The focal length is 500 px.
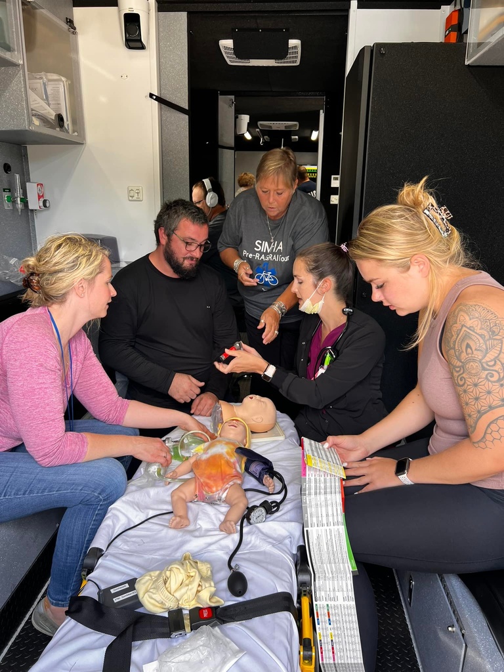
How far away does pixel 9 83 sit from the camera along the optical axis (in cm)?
267

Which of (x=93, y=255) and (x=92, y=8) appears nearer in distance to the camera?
(x=93, y=255)

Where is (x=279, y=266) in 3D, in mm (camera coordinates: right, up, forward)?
(148, 380, 2715)

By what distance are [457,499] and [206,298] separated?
1522 mm

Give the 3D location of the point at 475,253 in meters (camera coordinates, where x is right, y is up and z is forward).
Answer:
(1.09, 0.40, 2.44)

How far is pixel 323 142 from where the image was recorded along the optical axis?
546 centimetres

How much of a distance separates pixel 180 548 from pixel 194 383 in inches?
42.4

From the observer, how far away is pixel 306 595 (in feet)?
3.96

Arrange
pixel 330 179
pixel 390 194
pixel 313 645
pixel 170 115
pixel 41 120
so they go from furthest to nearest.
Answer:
1. pixel 330 179
2. pixel 170 115
3. pixel 41 120
4. pixel 390 194
5. pixel 313 645

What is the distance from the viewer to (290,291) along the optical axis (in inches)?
101

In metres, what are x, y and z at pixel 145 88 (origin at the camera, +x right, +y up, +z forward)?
(-0.73, 1.69, 3.42)

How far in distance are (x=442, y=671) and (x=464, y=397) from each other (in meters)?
0.77

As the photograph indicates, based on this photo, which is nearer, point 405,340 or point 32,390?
point 32,390

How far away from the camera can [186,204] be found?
2.33 metres

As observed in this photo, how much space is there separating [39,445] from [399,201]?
128 centimetres

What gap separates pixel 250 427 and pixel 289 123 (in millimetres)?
6465

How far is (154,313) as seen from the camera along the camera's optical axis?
2359mm

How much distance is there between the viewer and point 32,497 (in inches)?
58.1

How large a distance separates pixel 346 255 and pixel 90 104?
2433 millimetres

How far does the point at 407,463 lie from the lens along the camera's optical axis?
1.44 meters

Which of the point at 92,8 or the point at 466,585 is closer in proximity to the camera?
the point at 466,585

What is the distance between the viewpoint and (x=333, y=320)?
2047mm

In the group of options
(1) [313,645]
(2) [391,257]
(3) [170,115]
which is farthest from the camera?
(3) [170,115]
